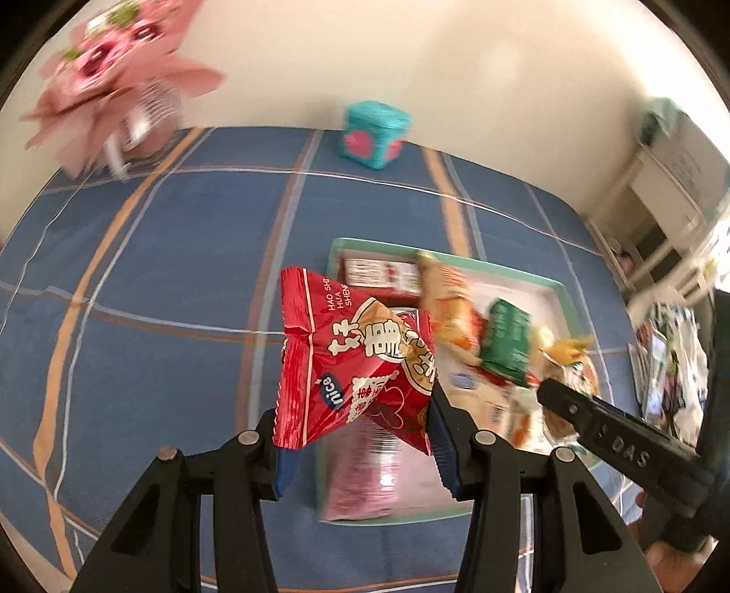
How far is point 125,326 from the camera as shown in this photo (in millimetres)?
185

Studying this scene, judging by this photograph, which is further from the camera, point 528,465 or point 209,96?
point 209,96

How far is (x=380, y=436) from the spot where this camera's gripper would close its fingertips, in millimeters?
35

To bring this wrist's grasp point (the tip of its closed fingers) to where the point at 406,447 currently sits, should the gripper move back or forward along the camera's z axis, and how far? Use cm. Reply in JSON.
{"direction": "forward", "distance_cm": 6.3}

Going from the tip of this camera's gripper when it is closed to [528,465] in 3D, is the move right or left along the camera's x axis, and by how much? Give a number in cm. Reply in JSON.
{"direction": "right", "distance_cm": 4.9}

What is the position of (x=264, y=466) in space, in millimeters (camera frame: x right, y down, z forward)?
(-28, 44, 67)

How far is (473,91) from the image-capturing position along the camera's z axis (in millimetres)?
339

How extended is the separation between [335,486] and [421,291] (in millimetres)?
167

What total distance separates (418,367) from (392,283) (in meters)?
0.147

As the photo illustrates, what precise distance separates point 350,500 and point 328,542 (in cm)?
6.2

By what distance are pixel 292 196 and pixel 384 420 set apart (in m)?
0.278

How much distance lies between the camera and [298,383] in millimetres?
75

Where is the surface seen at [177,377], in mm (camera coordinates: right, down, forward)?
(-147, 51, 181)

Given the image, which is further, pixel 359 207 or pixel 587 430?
pixel 359 207

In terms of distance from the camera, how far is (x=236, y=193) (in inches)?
11.29

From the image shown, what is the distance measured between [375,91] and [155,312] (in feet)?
1.470

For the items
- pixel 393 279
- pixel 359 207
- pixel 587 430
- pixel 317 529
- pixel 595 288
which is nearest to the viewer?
pixel 587 430

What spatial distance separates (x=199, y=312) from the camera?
21.2 centimetres

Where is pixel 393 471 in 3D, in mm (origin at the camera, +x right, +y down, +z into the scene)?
(17, 91, 141)

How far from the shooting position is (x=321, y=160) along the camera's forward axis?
0.351m

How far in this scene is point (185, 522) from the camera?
0.046 metres

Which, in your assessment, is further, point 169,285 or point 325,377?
point 169,285

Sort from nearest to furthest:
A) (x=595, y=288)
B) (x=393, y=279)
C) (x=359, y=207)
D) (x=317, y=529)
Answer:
(x=317, y=529) → (x=393, y=279) → (x=359, y=207) → (x=595, y=288)

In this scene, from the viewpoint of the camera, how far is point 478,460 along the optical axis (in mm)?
68

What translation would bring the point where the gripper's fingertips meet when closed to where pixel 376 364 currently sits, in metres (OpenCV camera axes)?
(0.004, -0.019, -0.044)

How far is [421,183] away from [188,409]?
1.287 ft

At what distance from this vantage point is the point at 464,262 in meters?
0.270
